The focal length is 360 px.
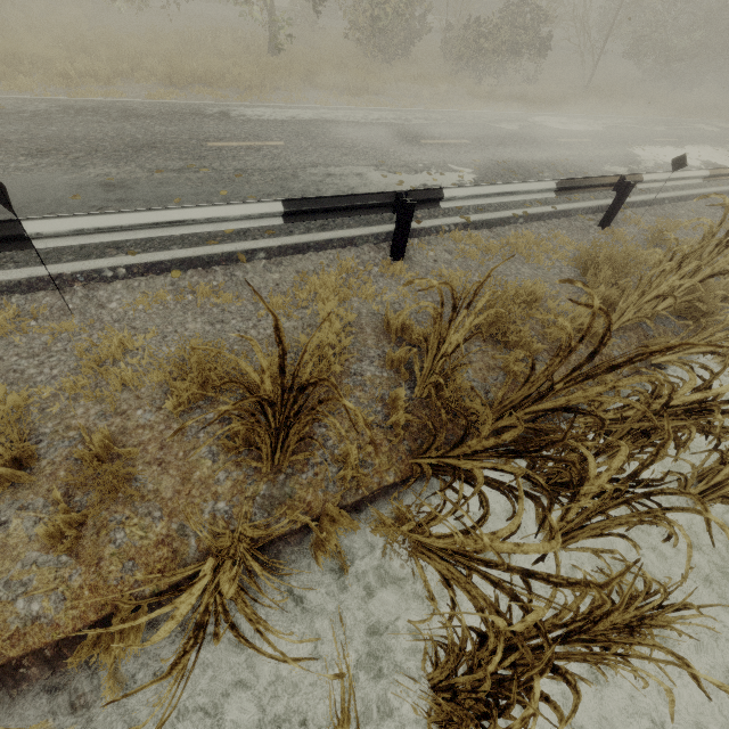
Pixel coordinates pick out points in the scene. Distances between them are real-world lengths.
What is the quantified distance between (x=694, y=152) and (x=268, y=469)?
17.6 m

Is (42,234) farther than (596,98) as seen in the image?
No

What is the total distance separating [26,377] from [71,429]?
82cm

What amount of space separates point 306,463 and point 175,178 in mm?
5438

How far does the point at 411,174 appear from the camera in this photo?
7.53 m

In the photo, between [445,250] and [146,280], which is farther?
[445,250]

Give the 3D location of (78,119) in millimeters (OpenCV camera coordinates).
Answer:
(-5673, -4861, 7219)

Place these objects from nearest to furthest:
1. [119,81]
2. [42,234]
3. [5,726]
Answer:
1. [5,726]
2. [42,234]
3. [119,81]

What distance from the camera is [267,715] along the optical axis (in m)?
2.40

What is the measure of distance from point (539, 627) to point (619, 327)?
4.79 m

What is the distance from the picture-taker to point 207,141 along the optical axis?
284 inches

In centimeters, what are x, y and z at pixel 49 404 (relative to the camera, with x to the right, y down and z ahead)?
(-274, 35, 317)

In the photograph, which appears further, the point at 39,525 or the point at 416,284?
the point at 416,284

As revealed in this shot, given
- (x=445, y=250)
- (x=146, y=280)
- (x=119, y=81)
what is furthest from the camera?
(x=119, y=81)

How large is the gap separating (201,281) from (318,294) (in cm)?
138

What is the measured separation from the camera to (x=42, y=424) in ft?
9.99

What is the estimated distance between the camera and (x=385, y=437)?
3459 millimetres

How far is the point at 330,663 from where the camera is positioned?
2621 millimetres

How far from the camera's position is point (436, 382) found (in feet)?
11.7

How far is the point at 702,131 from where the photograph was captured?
1580cm

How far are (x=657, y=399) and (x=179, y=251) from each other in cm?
565

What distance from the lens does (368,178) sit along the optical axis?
7.09m

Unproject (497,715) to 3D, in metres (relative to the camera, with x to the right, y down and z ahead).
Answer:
(0.56, 1.48, 1.54)
